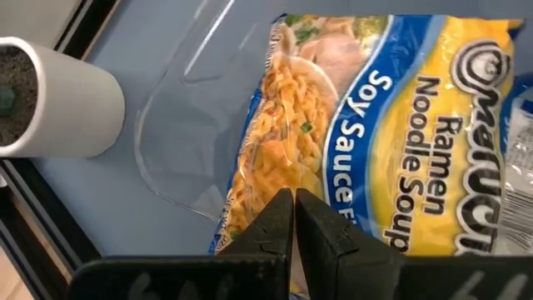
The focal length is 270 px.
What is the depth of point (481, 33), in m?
0.101
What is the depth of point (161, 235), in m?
0.246
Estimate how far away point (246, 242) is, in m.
0.063
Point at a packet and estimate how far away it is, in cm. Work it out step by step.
Pixel: (372, 128)
Edge pixels: (243, 133), (498, 136)
Span in pixels = sqrt((498 - 243)^2 + (136 - 133)^2) = 255 px
True span: about 9.8 cm
Depth = focal length * true span / span in pixels = 270 * 9.8 / 255 = 10.4 cm
